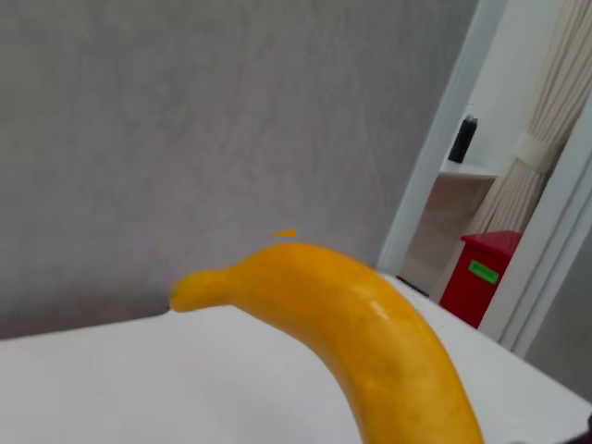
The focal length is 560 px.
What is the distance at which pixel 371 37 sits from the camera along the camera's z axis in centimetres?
62.6

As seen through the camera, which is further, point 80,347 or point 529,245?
point 529,245

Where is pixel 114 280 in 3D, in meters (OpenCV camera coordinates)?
(-0.169, 0.054, 0.544)

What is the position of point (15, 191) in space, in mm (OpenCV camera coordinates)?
(-207, -25, 430)

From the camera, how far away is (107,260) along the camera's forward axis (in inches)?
20.68

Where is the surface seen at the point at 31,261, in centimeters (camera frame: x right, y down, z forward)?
(-21.6, 3.1, 47.6)

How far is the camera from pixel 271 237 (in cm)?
66.9

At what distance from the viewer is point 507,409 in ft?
1.998

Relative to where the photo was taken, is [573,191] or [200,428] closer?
[200,428]

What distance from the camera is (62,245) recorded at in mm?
485

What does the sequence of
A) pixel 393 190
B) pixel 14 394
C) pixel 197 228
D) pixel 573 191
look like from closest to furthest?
pixel 14 394 → pixel 197 228 → pixel 393 190 → pixel 573 191

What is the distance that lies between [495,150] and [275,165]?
181.1 cm

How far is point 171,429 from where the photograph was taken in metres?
0.419

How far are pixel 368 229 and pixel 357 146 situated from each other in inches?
6.35

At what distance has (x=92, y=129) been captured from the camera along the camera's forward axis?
0.443 metres

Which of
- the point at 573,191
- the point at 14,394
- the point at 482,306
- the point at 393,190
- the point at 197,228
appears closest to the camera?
the point at 14,394

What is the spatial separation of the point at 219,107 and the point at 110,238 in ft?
0.508

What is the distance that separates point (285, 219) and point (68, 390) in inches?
12.66

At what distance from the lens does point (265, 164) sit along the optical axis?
1.979 feet

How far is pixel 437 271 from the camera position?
7.752 ft

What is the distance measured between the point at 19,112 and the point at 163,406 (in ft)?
0.793

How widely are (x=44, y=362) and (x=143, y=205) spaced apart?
0.510 ft

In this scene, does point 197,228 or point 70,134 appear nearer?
point 70,134
